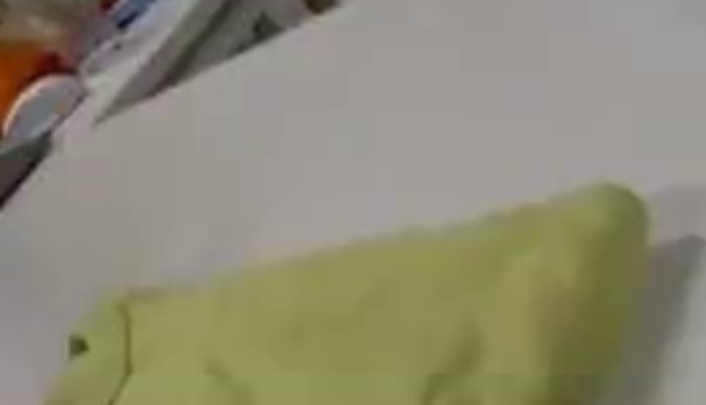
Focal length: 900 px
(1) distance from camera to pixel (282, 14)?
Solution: Roughly 1.157 metres.
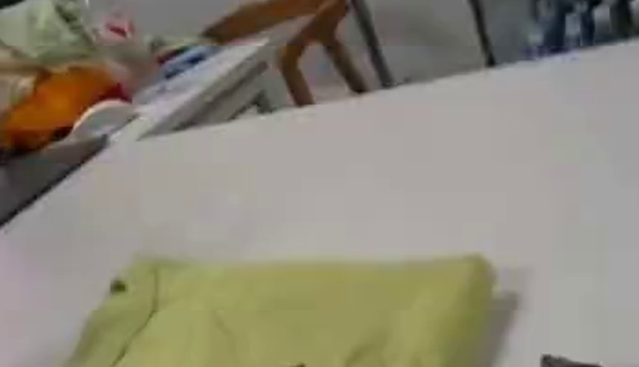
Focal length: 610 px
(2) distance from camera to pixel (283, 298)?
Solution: Roughly 0.373 metres.
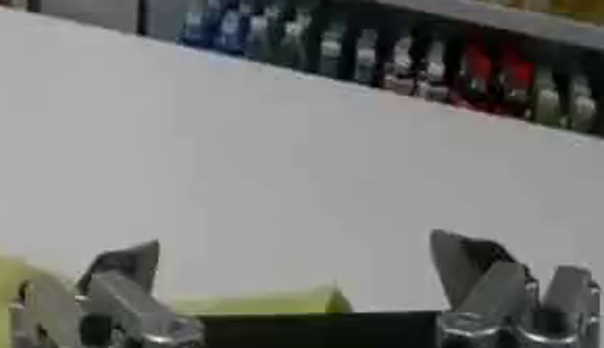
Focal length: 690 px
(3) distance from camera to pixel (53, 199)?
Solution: Roughly 0.404 metres.
